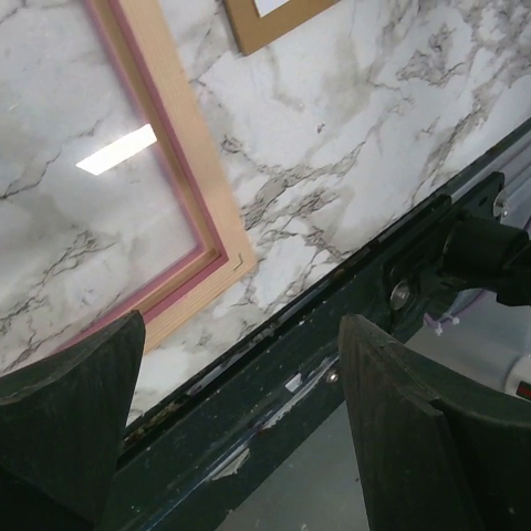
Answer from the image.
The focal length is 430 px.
> In which direction and by how much should the end effector translate sideways to align with the brown backing board located at (254, 30)?
right: 0.3 centimeters
> how far ahead of the gripper tips is the brown backing board located at (254, 30) along its axis
about 14.6 centimeters
